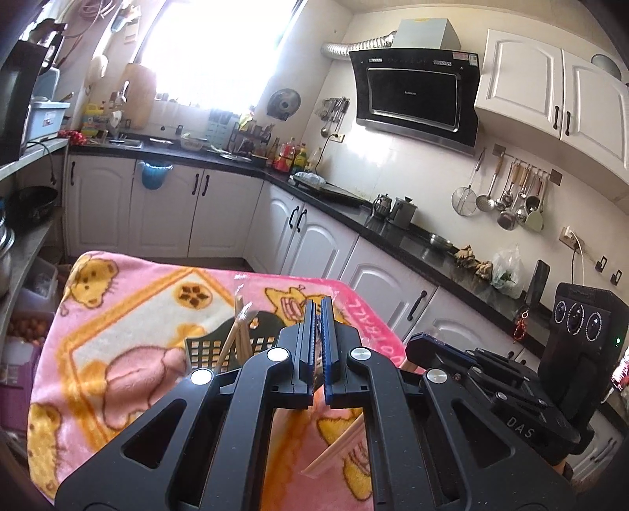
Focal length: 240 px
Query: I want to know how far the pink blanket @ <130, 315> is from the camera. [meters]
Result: The pink blanket @ <130, 315> sits about 0.35 meters away.
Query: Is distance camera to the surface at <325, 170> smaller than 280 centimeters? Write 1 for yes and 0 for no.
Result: 1
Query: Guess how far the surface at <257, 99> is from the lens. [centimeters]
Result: Depth: 168 centimeters.
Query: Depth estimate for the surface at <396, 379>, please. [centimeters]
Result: About 6 centimeters.
